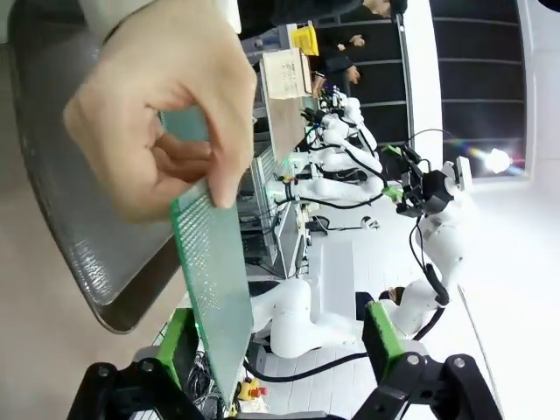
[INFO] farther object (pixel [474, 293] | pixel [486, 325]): pixel [474, 293]
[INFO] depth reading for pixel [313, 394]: 2.44 m
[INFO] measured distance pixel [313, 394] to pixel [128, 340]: 2.41 m
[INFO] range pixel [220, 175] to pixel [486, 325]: 3.23 m
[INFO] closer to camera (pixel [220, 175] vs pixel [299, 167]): pixel [220, 175]
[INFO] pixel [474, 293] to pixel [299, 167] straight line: 2.26 m
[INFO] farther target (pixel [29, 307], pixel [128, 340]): pixel [128, 340]
